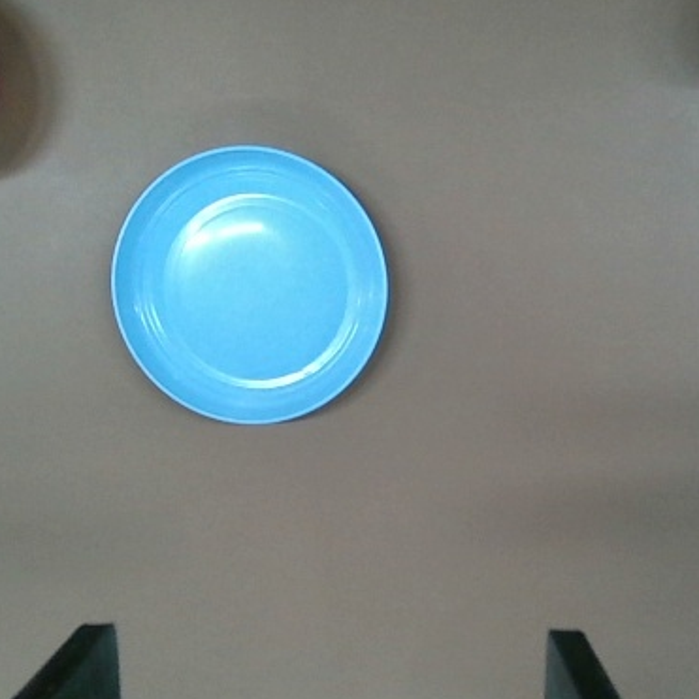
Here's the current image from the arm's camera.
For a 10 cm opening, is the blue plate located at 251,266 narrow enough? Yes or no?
no
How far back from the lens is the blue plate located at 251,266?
about 0.540 m
